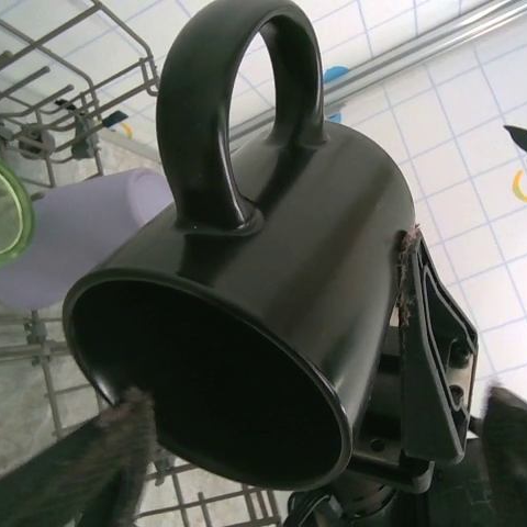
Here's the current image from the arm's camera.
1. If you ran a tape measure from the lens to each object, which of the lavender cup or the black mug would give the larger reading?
the lavender cup
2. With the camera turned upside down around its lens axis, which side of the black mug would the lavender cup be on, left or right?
right
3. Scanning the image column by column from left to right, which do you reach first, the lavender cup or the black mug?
the lavender cup
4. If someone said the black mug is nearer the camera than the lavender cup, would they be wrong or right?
right
